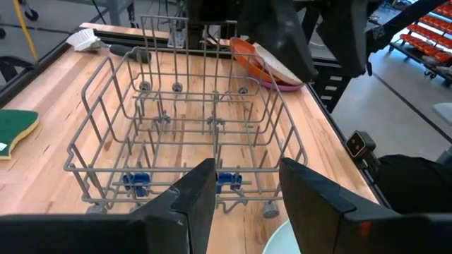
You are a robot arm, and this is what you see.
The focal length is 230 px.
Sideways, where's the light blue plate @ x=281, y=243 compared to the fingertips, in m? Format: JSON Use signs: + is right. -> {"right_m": 0.067}
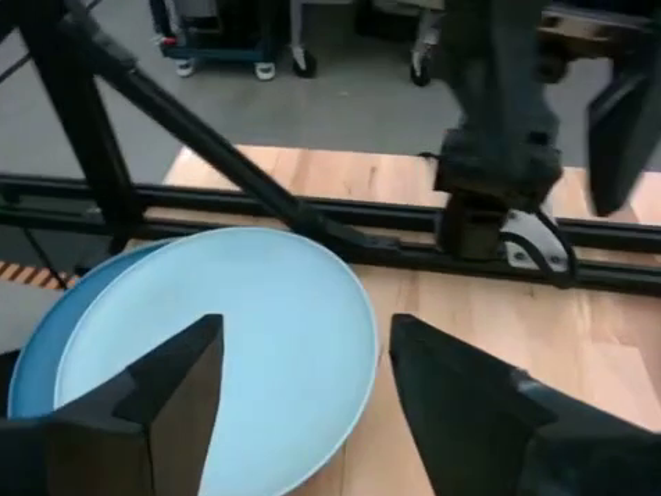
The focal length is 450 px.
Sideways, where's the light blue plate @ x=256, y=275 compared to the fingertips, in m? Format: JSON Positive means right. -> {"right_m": -0.021}
